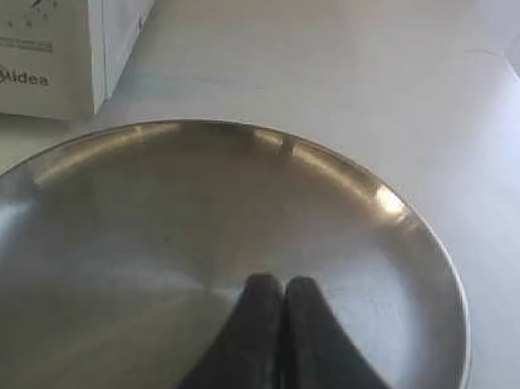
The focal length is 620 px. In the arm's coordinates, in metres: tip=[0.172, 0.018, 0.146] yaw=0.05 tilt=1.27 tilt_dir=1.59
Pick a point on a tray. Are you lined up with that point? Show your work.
Tray: at (70, 299)
Spot straight below the gripper: below the image
Error right in the image ≈ -0.086 m
Error up in the image ≈ 0.127 m
Image right, in the arm's axes = (cos(yaw), sin(yaw)) = (cos(0.05), sin(0.05)) = (0.999, 0.050)
Image up, in the arm's axes = (-sin(yaw), cos(yaw)) = (-0.050, 0.999)
Move = error right * image right + error up * image up = -0.086 * (0.999, 0.050) + 0.127 * (-0.050, 0.999) = (-0.092, 0.123) m
Goal = tip + move = (0.172, 0.018) + (-0.092, 0.123) = (0.080, 0.141) m
Distance to move = sqrt((-0.092)^2 + 0.123^2) = 0.154 m
Lined up (within 0.02 m)? 0.154 >= 0.02, so no
